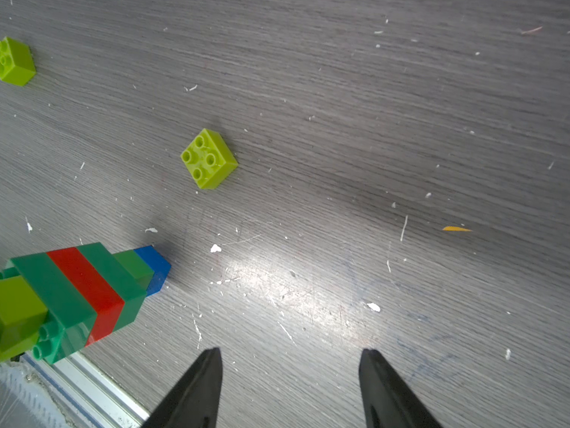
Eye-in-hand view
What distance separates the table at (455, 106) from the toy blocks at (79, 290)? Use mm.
271 mm
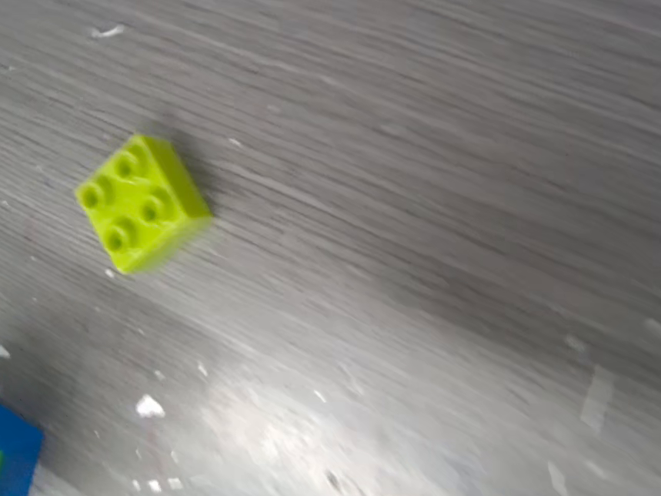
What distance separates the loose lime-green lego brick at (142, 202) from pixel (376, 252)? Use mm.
79 mm
